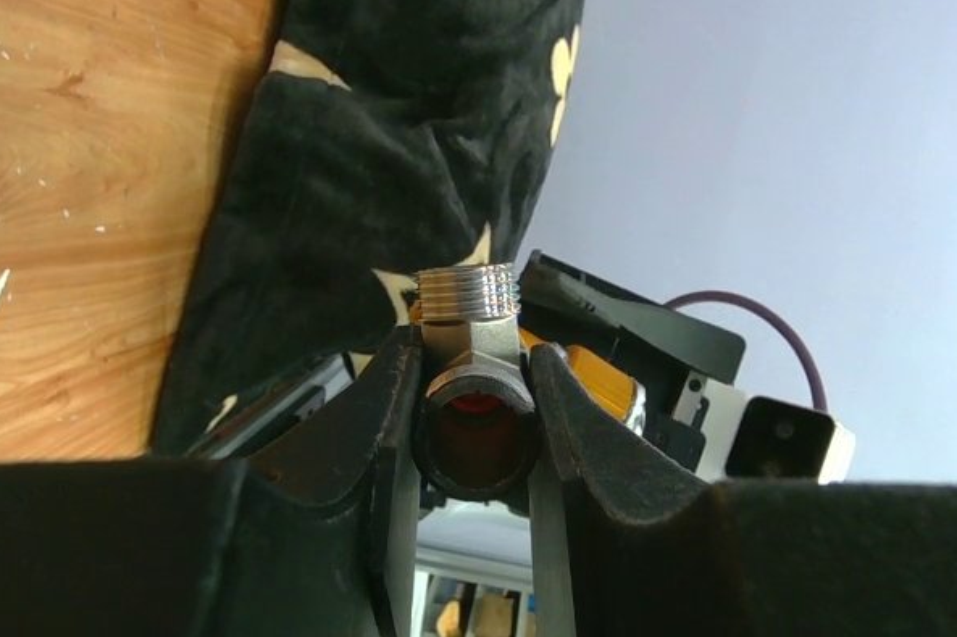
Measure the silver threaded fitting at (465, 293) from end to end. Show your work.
True size ≈ 1.8 cm
Endpoints: (420, 297), (516, 290)
Size in the image = √((516 - 420)² + (297 - 290)²) = 96 px
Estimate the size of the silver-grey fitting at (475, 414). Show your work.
True size ≈ 4.0 cm
Endpoints: (475, 266), (475, 499)
Size in the image = 499 - 266 = 233 px
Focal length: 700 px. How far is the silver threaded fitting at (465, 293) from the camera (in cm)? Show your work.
Depth = focal length · true size / size in the image = 700 · 1.8 / 96 = 13.1 cm
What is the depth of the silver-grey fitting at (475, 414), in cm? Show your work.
Depth = focal length · true size / size in the image = 700 · 4.0 / 233 = 12.0 cm
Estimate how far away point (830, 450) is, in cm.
28.5
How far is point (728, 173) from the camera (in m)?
0.834
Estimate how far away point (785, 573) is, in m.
0.032
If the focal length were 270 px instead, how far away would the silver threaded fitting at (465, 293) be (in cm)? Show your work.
Depth = focal length · true size / size in the image = 270 · 1.8 / 96 = 5.1 cm
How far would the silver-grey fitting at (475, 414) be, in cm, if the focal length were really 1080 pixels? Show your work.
Depth = focal length · true size / size in the image = 1080 · 4.0 / 233 = 18.5 cm
